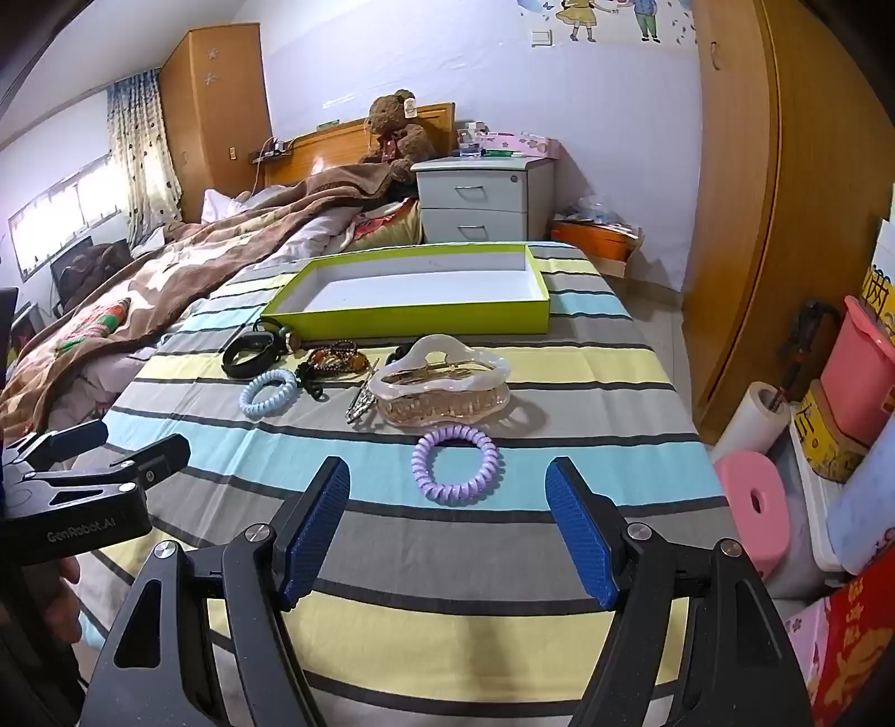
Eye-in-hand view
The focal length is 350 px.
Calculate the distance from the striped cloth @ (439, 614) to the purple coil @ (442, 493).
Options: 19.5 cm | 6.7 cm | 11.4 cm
6.7 cm
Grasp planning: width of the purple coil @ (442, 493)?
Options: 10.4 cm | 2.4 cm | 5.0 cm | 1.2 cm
5.0 cm
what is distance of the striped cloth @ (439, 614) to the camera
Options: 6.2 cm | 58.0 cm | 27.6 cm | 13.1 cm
13.1 cm
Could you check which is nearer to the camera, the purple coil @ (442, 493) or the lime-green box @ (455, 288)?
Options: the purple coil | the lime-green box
the purple coil
